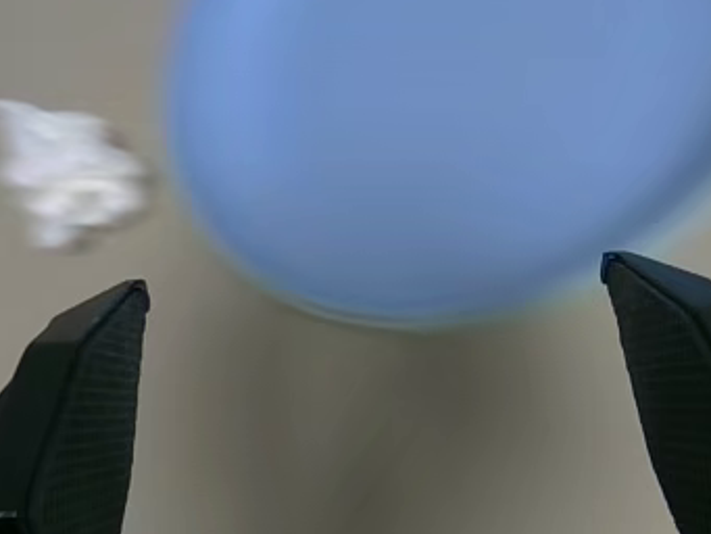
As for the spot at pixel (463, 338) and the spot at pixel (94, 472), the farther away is the spot at pixel (463, 338).
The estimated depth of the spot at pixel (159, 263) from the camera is 27.9 centimetres.
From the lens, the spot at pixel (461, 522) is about 22.0 centimetres away.
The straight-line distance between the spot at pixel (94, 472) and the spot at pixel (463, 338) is 15.2 centimetres.
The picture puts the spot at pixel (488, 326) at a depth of 23.6 centimetres.
